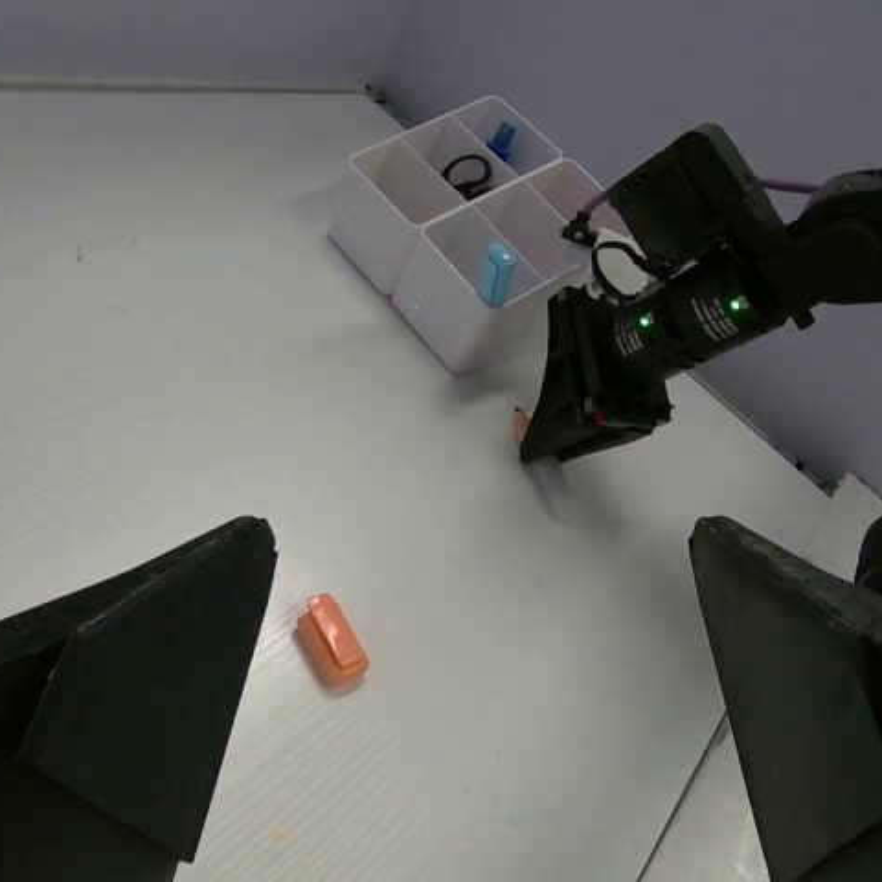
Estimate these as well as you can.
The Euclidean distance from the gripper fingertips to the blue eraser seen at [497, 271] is 0.376 m.
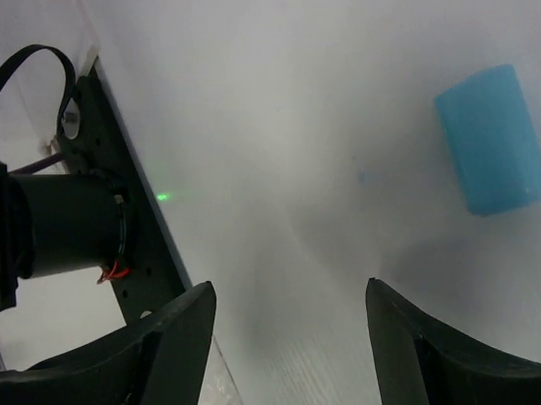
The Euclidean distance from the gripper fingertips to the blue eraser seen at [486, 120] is 0.088 m.
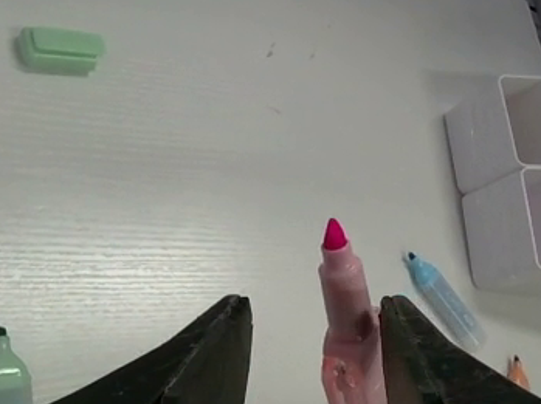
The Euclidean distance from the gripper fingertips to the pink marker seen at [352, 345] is 0.014 m.
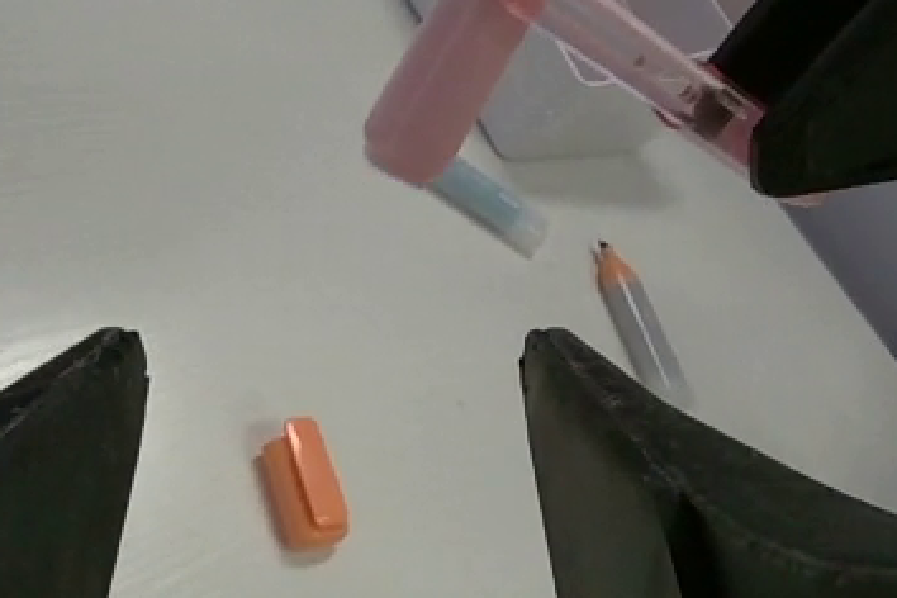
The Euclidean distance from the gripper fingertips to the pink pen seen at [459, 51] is 0.052 m.
